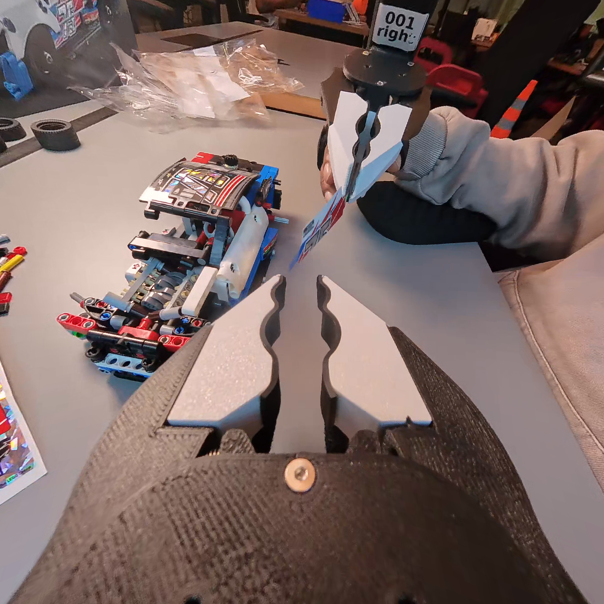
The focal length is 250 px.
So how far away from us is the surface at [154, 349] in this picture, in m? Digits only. 0.148
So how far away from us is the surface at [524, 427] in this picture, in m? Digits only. 0.183
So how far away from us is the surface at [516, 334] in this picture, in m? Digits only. 0.238
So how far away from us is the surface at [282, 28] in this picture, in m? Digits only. 2.130
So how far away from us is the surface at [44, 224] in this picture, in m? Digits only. 0.244
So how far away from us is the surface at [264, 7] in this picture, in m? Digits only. 1.922
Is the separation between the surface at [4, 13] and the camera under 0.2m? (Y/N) N
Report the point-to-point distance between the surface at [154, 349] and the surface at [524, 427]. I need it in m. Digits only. 0.257
